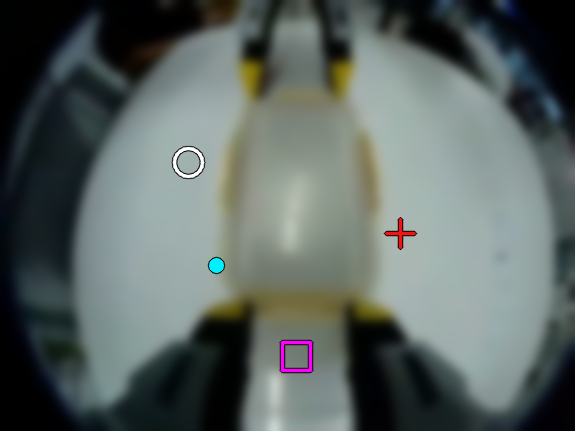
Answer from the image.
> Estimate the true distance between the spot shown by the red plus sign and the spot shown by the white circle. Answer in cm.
19.2 centimeters
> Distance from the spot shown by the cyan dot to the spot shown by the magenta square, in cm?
9.1 centimeters
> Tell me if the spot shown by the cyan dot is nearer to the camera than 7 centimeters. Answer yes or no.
no
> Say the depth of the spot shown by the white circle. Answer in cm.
15.0 centimeters
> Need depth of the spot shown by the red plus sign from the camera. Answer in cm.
13.4 centimeters
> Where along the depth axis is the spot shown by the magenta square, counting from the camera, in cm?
11.4 centimeters
